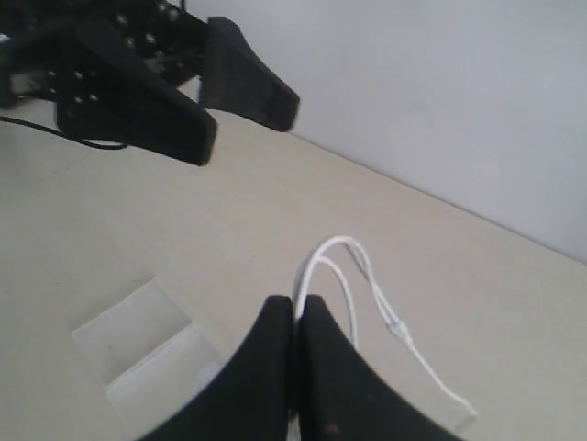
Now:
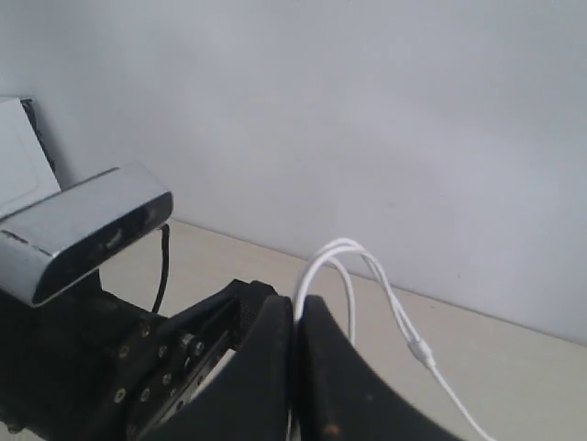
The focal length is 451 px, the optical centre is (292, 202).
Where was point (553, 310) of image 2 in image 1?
[566, 233]
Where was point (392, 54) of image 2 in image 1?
out of view
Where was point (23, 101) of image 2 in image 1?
out of view
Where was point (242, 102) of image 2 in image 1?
out of view
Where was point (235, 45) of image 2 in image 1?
out of view
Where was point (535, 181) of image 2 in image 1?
[576, 103]
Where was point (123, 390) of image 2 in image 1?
moved
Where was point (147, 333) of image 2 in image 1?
moved
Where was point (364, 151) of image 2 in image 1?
[406, 50]
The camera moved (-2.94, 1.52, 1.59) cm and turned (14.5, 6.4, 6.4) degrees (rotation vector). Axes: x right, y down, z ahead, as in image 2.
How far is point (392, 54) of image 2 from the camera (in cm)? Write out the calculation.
Match in image 1: out of view, so can't triangulate
Depth by eye ~ 47.9 cm
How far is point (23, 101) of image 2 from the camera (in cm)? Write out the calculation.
Match in image 1: out of view, so can't triangulate
Depth by eye ~ 108.6 cm
